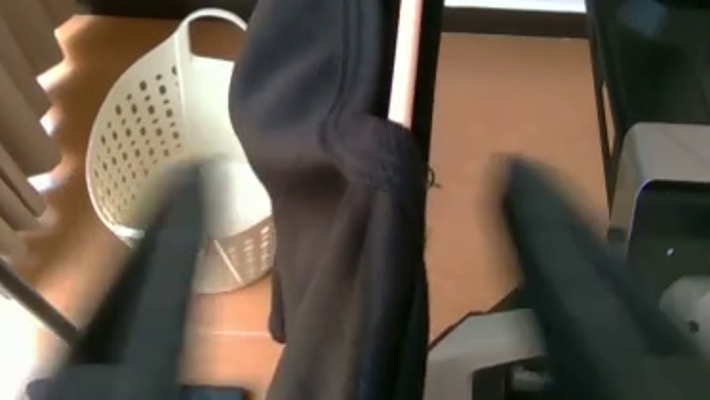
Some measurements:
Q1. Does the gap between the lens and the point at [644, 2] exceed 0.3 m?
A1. yes

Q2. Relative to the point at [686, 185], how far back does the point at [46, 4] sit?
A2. 0.92 m

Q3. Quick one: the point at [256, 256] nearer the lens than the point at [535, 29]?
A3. yes

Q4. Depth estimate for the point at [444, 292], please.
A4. 1.27 m

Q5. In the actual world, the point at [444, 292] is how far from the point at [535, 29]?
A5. 0.78 m

